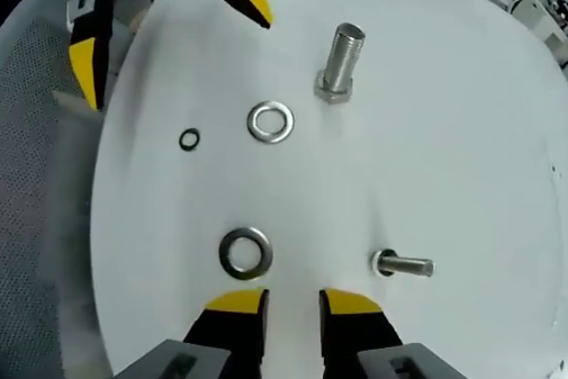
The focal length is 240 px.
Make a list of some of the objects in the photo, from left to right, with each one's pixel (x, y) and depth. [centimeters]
silver metal washer: [254, 131], 17.2 cm
silver metal washer: [267, 258], 15.2 cm
silver metal bolt: [334, 84], 16.4 cm
silver metal bolt: [385, 263], 14.0 cm

